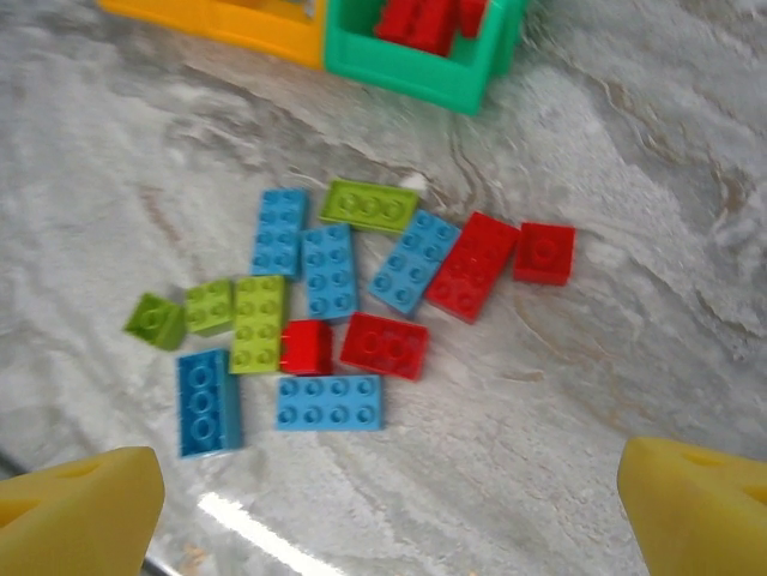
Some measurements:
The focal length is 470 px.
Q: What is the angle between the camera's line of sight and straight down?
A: 21 degrees
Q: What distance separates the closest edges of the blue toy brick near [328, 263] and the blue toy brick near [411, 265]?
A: 0.9 centimetres
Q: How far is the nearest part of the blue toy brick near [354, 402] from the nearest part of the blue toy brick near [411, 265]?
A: 4.1 centimetres
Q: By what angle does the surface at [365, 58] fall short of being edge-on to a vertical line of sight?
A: 41 degrees
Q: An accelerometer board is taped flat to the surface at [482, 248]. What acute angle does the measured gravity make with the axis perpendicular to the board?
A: 1 degree
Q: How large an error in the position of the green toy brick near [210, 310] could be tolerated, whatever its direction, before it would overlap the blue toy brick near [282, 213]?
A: 1.5 centimetres
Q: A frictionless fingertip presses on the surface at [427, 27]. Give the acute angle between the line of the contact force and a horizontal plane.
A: 86 degrees
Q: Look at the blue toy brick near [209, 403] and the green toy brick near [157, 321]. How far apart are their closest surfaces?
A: 1.7 centimetres
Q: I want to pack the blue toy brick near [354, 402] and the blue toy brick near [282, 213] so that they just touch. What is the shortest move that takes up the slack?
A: 6.5 centimetres
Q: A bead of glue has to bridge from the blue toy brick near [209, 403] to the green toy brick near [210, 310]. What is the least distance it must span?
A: 1.3 centimetres
